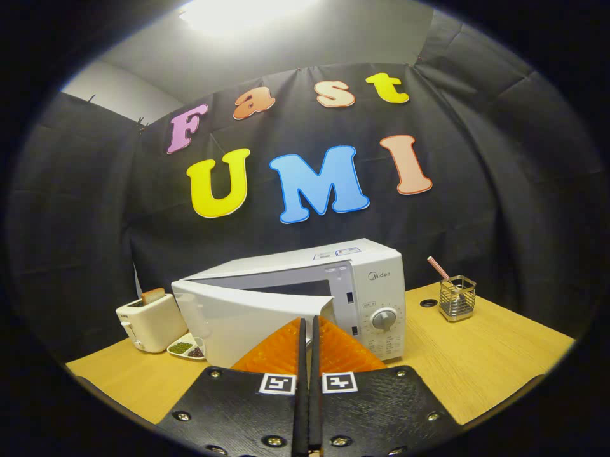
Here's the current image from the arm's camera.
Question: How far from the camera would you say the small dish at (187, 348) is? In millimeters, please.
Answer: approximately 426 millimeters

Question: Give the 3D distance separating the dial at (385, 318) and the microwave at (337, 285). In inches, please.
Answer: approximately 3.9 inches

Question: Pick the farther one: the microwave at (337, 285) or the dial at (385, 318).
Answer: the microwave

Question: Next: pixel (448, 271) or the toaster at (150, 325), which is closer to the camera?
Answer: the toaster at (150, 325)

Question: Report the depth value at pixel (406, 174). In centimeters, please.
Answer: approximately 70.1 centimeters

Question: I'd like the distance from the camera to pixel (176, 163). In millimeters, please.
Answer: approximately 853 millimeters

